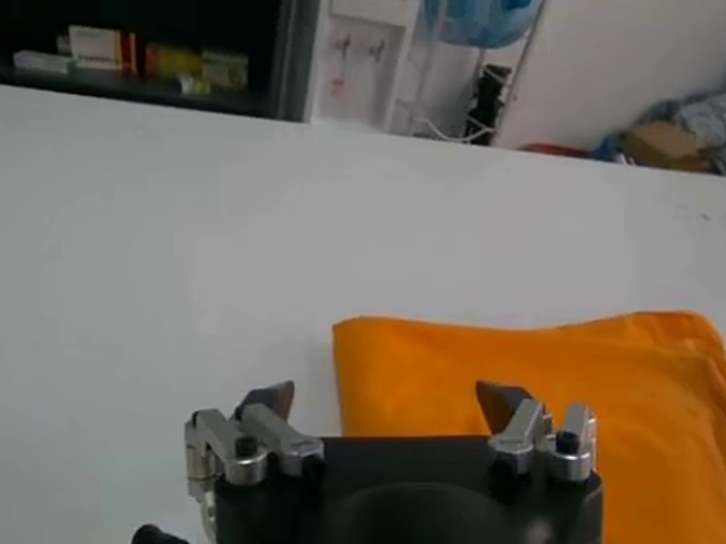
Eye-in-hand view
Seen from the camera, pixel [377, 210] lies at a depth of 45.2 cm.
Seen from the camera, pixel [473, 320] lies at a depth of 35.1 cm.
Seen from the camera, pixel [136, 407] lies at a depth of 24.0 cm.
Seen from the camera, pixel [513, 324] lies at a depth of 35.7 cm.
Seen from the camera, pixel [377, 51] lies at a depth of 146.2 cm.
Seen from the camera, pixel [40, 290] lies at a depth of 28.7 cm.
